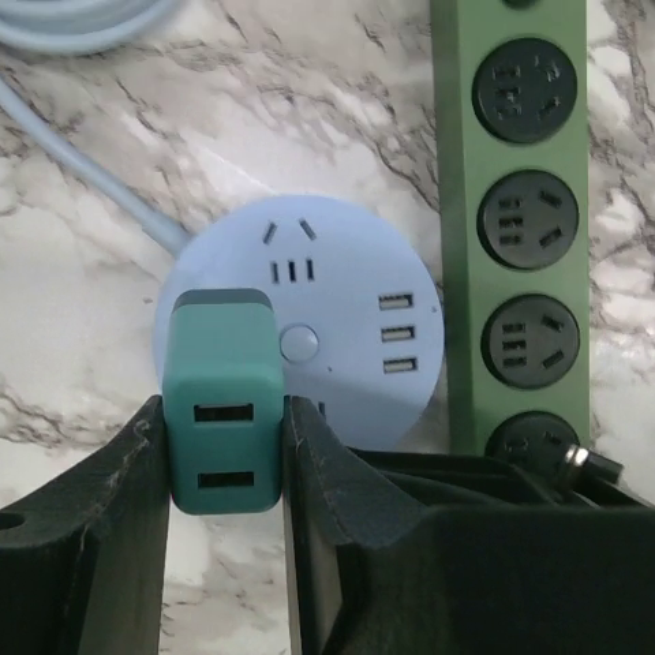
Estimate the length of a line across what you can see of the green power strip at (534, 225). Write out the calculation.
True size ≈ 5.0 cm
Opposite edges: (443, 227), (586, 224)
Size in the image = sqrt((586 - 443)^2 + (227 - 224)^2) = 143 px
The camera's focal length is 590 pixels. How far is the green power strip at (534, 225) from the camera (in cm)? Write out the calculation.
Depth = focal length * true size / size in the image = 590 * 5.0 / 143 = 20.6 cm
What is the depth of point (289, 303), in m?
0.197
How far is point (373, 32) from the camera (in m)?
0.230
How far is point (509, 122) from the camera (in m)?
0.206
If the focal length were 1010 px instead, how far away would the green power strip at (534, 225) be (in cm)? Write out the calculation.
Depth = focal length * true size / size in the image = 1010 * 5.0 / 143 = 35.3 cm
